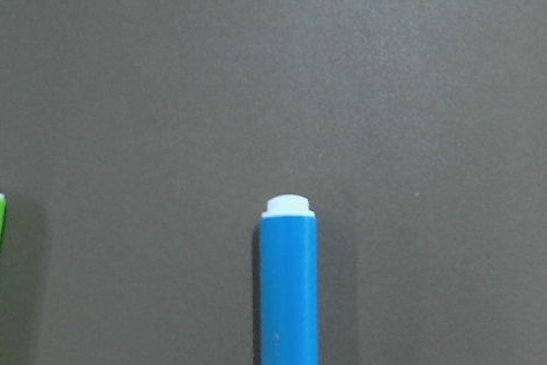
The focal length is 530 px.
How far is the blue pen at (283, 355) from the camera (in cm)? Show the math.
True size ≈ 1.5 cm
Opposite edges: (260, 356), (316, 355)
Size in the image = √((316 - 260)² + (356 - 355)²) = 56 px
Distance from the camera = focal length · true size / size in the image = 530 · 1.5 / 56 = 14.2 cm
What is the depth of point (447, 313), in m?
0.160
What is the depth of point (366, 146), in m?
0.163
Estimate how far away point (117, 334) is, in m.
0.159
